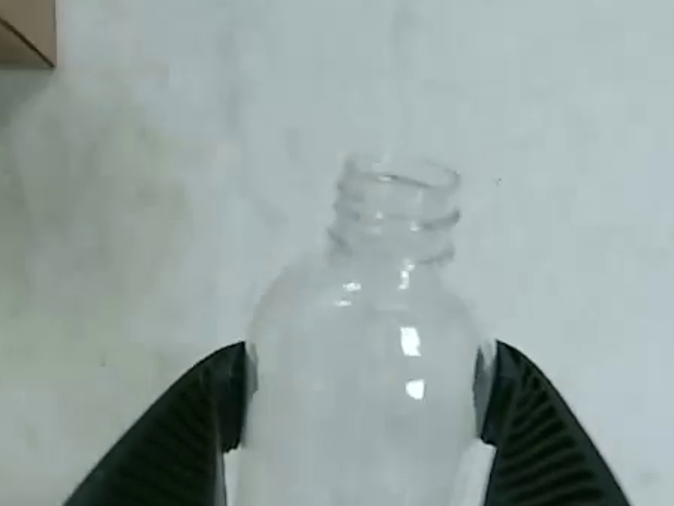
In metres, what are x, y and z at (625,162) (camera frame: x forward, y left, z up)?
(0.273, -0.118, 0.037)

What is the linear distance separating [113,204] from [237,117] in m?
0.056

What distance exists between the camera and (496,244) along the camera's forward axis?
0.266 metres

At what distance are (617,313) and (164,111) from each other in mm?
195

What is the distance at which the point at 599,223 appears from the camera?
27.1 centimetres

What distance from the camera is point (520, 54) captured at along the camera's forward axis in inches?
10.65

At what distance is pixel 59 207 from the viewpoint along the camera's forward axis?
25.4 centimetres

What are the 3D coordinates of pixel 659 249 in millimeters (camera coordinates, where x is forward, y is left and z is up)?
(273, -133, 2)

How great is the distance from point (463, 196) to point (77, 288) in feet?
0.490

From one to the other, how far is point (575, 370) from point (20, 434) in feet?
0.695

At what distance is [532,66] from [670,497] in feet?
0.607

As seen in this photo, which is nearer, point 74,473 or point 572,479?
point 572,479

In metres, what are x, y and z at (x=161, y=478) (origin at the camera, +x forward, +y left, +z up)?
(0.098, 0.025, -0.033)

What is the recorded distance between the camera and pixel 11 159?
25.3 cm

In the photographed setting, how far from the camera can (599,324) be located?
26.8cm

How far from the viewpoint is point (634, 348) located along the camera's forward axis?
269 mm

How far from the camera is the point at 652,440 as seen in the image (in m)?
0.268

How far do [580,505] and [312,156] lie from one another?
0.627 feet

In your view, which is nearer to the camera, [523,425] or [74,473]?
[523,425]

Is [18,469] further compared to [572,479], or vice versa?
[18,469]

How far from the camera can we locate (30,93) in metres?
0.255
